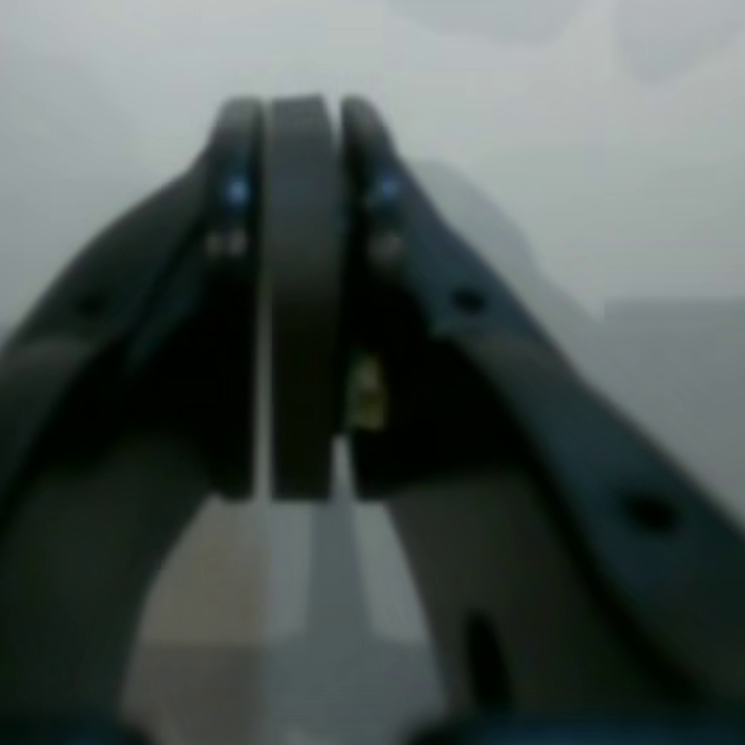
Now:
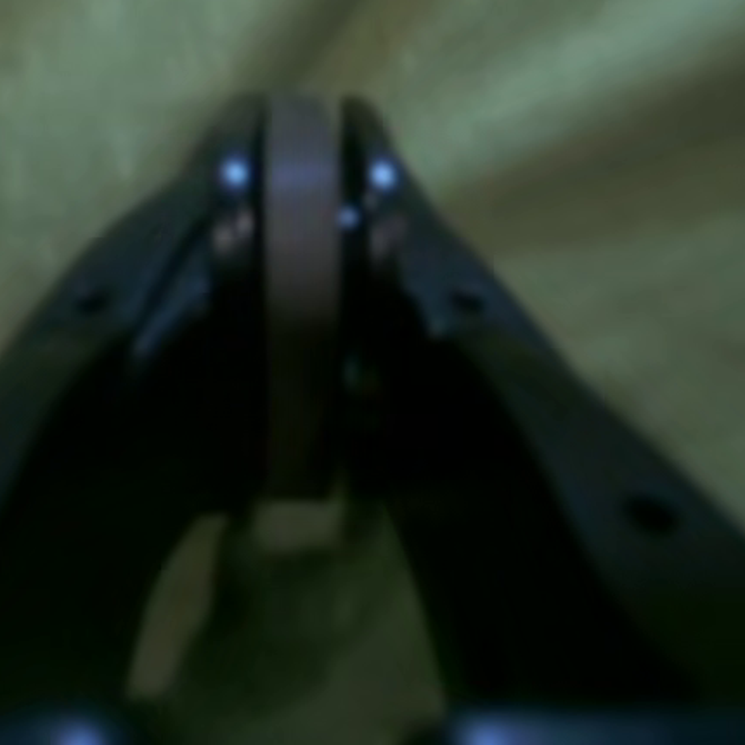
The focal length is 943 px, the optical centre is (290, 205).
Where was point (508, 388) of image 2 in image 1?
on the gripper
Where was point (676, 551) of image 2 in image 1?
on the gripper
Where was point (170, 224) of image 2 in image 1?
on the gripper
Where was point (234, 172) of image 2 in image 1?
moved
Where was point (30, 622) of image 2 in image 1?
on the gripper
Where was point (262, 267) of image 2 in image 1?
moved
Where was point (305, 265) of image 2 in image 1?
moved
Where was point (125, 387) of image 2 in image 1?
on the gripper
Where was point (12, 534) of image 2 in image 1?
on the gripper
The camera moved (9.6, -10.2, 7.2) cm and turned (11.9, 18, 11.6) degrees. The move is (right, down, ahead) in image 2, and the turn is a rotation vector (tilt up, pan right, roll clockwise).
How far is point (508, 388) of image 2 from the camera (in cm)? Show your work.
In image 1: it moves with the camera, so can't triangulate
Estimated depth ≈ 7.4 cm
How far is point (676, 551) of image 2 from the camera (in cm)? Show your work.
In image 1: it moves with the camera, so can't triangulate
Estimated depth ≈ 6.0 cm
